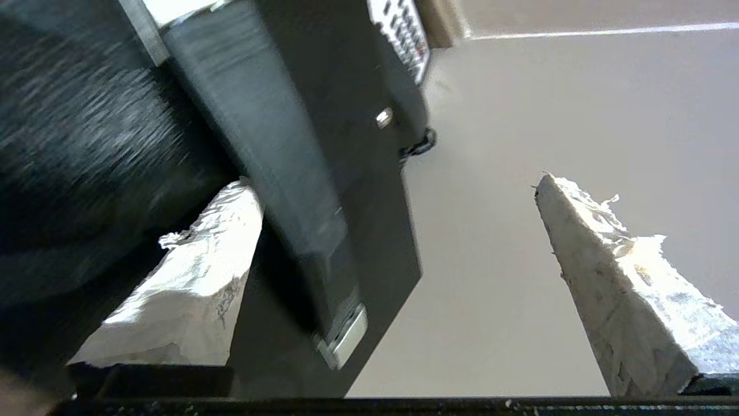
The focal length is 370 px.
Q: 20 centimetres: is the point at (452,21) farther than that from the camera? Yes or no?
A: Yes
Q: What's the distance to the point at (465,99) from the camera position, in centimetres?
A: Approx. 44.9 centimetres
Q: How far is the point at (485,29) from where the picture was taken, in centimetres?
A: Approx. 43.6 centimetres
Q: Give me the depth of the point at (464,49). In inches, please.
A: Approx. 17.9 inches
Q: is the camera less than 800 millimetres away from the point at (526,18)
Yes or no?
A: Yes
